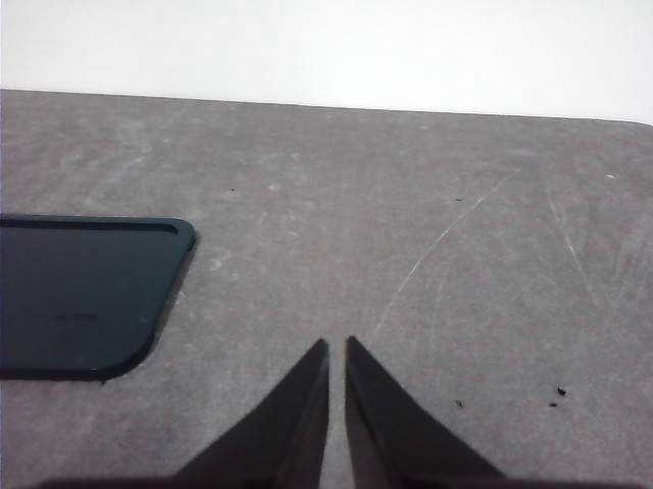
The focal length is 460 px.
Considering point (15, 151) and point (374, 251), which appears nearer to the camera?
point (374, 251)

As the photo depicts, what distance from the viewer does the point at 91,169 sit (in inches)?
18.46

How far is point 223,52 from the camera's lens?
64.3cm

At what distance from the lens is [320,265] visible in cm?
35.5

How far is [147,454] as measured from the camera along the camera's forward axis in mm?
218

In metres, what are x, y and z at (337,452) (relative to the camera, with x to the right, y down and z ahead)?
(0.001, 0.102, 0.225)

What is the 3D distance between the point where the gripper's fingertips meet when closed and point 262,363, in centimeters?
15.7

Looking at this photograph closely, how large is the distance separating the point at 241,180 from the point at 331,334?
0.23m

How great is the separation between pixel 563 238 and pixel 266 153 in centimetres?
32.3

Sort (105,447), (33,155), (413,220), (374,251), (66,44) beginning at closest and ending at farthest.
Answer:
(105,447), (374,251), (413,220), (33,155), (66,44)

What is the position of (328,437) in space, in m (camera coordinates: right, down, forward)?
(-0.003, 0.098, 0.231)

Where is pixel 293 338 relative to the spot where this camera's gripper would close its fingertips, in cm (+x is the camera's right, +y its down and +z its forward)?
(-2.7, 3.0, 16.4)

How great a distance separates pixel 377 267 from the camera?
35.7 cm

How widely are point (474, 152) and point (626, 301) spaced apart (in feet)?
0.94

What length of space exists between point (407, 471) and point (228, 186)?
1.364 feet

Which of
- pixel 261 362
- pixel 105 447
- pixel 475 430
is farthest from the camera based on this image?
pixel 261 362

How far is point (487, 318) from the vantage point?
0.31m

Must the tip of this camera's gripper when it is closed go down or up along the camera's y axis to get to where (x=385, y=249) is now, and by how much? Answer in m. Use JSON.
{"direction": "up", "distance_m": 0.025}

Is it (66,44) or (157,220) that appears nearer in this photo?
(157,220)

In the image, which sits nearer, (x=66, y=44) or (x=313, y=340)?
(x=313, y=340)

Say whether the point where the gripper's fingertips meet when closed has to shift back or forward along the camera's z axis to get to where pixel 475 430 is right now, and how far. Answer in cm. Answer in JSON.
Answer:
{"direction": "forward", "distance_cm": 11.7}

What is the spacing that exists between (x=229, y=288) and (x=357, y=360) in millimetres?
232

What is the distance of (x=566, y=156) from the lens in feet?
1.91

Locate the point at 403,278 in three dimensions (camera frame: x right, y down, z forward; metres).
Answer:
(0.052, 0.027, 0.347)

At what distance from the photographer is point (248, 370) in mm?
265

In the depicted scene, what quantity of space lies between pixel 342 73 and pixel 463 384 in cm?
51.4

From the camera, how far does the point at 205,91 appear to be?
673 millimetres
